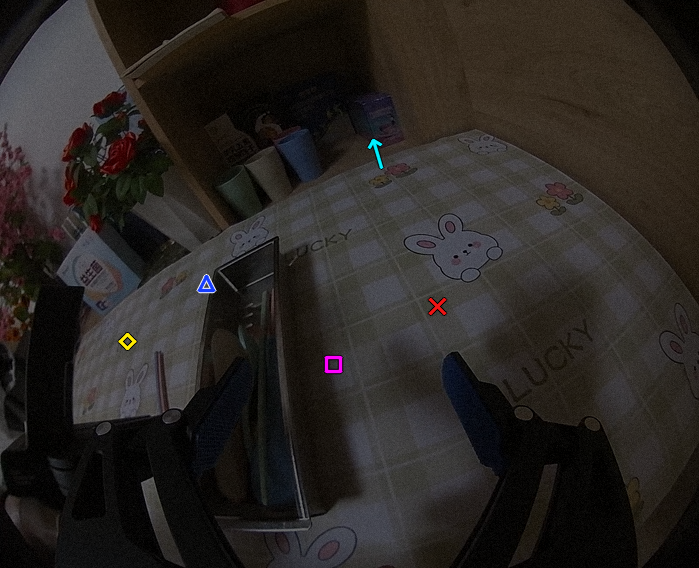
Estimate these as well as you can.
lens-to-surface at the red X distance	21.7 cm.
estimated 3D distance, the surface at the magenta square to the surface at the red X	9.9 cm.
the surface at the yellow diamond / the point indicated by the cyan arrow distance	66.4 cm.
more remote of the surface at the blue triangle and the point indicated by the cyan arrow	The point indicated by the cyan arrow.
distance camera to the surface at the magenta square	21.7 cm.
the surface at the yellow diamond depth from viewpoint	38.3 cm.
